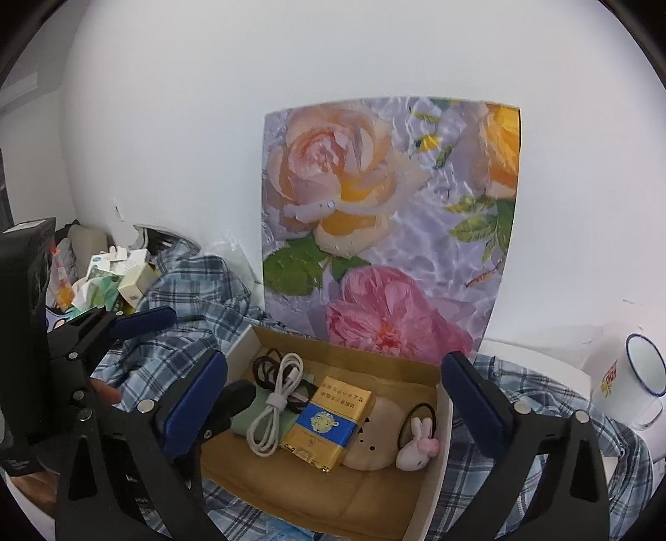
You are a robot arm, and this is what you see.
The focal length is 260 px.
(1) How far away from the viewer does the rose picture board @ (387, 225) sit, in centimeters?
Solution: about 24.9 cm
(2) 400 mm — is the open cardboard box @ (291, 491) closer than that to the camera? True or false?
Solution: true
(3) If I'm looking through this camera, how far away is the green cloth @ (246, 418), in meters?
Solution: about 0.232 m
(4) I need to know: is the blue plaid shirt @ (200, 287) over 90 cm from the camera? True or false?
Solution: false
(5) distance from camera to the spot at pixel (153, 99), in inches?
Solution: about 14.4 in
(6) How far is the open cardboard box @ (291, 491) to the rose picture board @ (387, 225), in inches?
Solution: about 10.9 in
